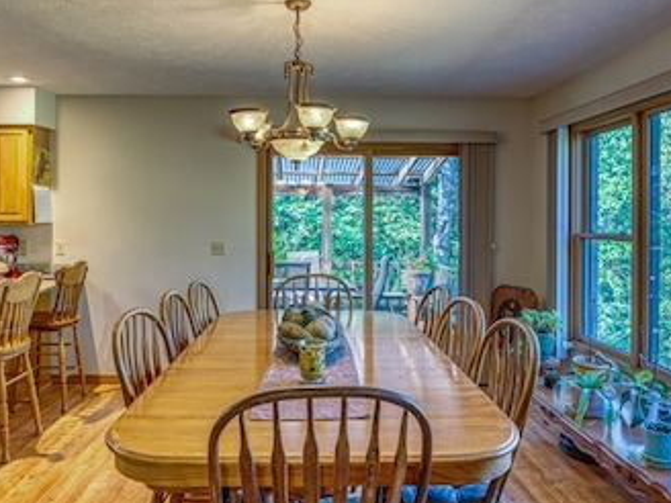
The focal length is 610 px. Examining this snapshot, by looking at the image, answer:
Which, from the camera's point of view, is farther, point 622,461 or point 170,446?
point 622,461

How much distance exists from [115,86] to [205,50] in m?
1.28

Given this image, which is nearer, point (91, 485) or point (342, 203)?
point (91, 485)

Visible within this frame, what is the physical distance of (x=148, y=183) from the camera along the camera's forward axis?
4775 millimetres

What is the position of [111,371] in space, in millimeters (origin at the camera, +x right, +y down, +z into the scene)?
(-1796, 950, 4809)

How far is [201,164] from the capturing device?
4788mm

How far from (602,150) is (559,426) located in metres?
1.96

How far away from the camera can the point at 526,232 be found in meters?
4.98

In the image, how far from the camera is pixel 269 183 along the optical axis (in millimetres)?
4864

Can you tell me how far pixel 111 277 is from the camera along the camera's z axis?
479cm

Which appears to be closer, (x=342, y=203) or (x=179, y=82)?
(x=179, y=82)

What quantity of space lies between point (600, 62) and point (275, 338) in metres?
2.64

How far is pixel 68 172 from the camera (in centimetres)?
474

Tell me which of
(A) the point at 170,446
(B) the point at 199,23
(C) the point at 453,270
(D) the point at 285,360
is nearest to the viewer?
(A) the point at 170,446

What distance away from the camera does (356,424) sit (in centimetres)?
174

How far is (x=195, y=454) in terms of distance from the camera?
4.96ft

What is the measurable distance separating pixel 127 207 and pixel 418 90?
246 cm

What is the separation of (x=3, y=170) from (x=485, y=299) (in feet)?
12.6

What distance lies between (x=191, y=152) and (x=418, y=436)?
3.64 meters

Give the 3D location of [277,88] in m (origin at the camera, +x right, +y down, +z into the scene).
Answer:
(-0.45, -1.23, 4.53)

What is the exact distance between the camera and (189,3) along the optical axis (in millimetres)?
2655

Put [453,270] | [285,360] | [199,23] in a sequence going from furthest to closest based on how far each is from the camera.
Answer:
[453,270] > [199,23] > [285,360]

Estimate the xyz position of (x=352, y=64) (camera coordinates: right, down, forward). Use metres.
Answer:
(0.10, -1.18, 3.78)
